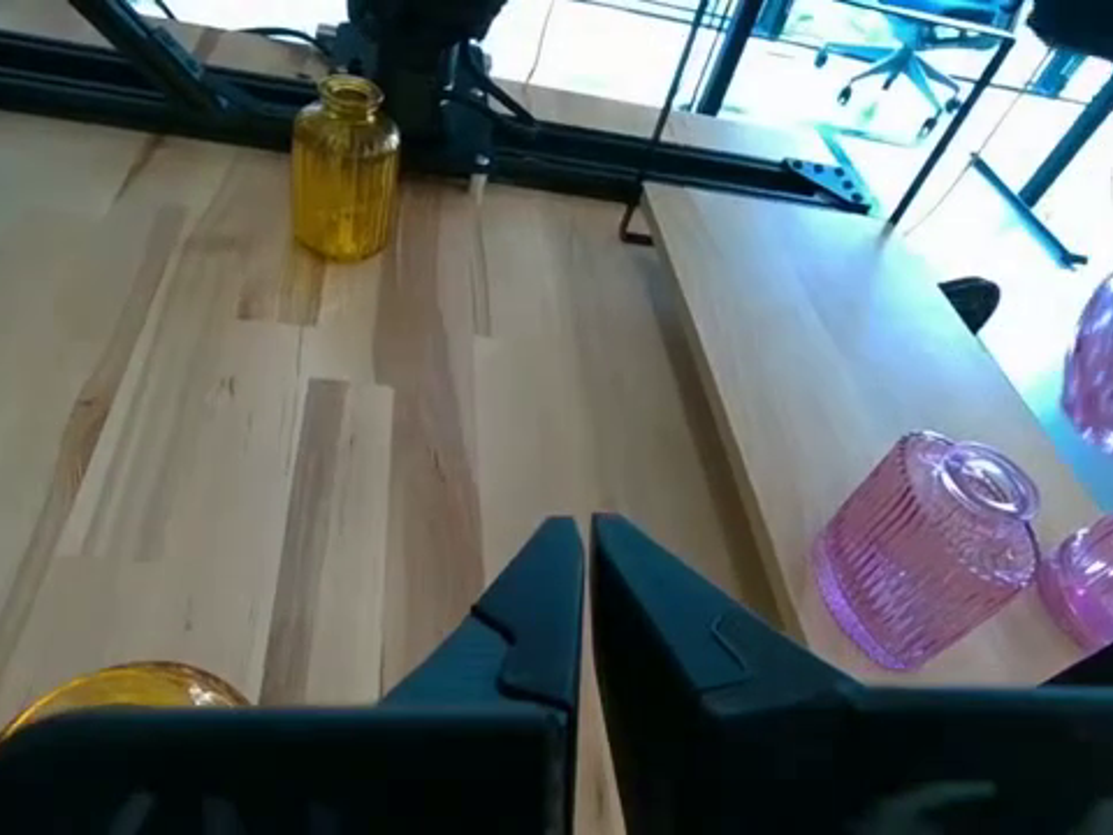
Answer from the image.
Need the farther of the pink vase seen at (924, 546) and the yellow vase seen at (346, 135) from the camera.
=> the yellow vase
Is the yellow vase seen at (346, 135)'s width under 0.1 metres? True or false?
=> true
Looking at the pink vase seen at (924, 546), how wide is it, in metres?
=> approximately 0.086 metres
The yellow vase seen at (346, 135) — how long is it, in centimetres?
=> approximately 10.2 centimetres
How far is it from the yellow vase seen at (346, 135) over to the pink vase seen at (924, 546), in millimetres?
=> approximately 346 millimetres
